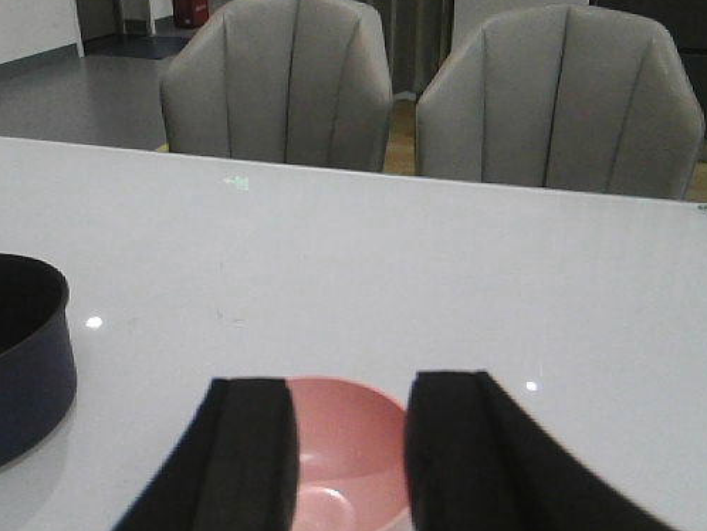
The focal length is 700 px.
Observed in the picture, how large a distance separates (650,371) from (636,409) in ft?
0.174

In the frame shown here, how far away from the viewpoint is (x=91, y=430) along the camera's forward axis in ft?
1.602

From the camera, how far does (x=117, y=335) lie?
0.591 metres

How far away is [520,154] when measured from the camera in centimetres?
129.9

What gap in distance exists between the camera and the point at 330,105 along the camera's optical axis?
1.380 metres

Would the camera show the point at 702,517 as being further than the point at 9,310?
No

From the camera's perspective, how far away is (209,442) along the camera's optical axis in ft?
0.305

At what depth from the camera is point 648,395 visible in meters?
0.535

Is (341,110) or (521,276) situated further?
(341,110)

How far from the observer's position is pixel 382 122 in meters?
1.282

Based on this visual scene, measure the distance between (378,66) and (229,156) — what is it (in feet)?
1.242

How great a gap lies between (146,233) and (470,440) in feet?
2.371

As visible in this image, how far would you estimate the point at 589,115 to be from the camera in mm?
1241

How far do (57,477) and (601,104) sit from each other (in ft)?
3.537

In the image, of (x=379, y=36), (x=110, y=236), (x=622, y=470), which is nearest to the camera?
(x=622, y=470)

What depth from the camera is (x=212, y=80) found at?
1399 millimetres

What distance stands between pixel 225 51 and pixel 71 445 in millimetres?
1084

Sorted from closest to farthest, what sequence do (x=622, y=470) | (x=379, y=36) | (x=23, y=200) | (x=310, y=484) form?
1. (x=310, y=484)
2. (x=622, y=470)
3. (x=23, y=200)
4. (x=379, y=36)

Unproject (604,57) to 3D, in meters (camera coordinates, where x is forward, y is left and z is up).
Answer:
(1.219, -0.434, 0.361)

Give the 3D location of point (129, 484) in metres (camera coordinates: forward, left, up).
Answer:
(0.447, 0.141, -0.138)

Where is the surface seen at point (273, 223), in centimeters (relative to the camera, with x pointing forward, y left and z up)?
(79.8, 9.2, 4.8)

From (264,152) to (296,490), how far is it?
4.609ft

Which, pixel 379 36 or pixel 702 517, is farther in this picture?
pixel 379 36
